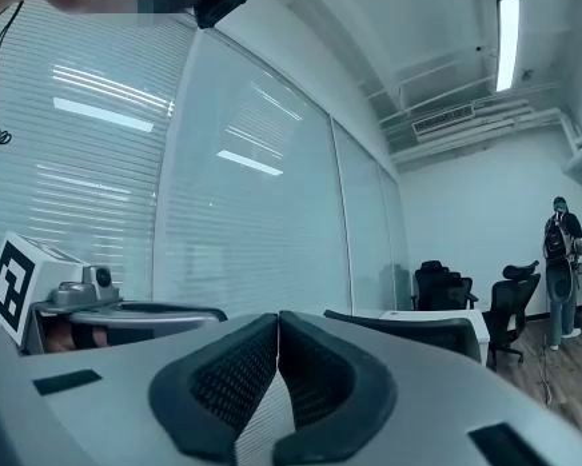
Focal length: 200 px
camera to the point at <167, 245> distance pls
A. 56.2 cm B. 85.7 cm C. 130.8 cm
A
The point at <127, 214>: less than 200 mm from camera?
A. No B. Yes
A
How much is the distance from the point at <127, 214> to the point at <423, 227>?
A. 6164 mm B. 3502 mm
B
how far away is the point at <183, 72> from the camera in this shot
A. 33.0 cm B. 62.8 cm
B
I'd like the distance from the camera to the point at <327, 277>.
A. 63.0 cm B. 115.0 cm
B
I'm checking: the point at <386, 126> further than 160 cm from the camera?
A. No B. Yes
B
